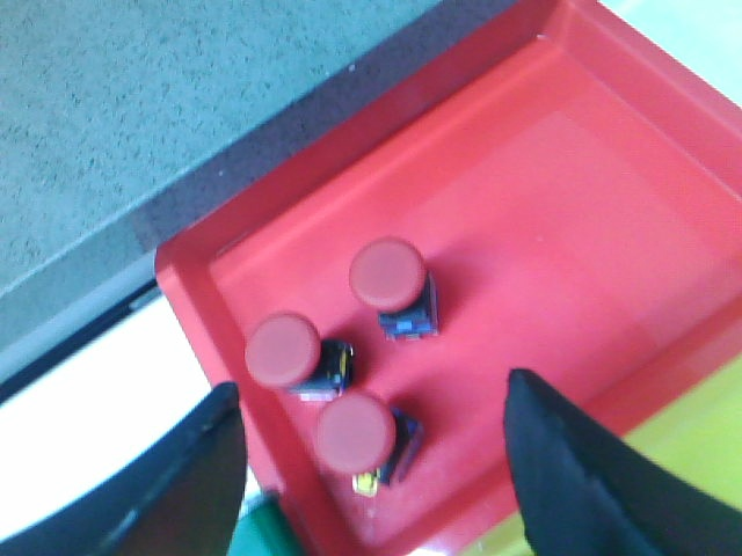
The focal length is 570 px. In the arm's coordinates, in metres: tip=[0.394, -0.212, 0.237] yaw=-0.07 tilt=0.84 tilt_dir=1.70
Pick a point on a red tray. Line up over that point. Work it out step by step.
Red tray: pixel (603, 209)
Going straight down, the gripper lands at: (469, 496)
Error right in the image ~ 0.092 m
Error up in the image ~ 0.156 m
Image right, in the arm's axes = (cos(yaw), sin(yaw)) = (cos(-0.07), sin(-0.07)) = (0.998, -0.070)
Image up, in the arm's axes = (-sin(yaw), cos(yaw)) = (0.070, 0.998)
Move = error right * image right + error up * image up = 0.092 * (0.998, -0.070) + 0.156 * (0.070, 0.998) = (0.103, 0.149) m
Goal = tip + move = (0.394, -0.212) + (0.103, 0.149) = (0.497, -0.063) m
Length of the move = sqrt(0.103**2 + 0.149**2) = 0.181 m
Lined up already (within 0.02 m)? 0.181 >= 0.02, so no
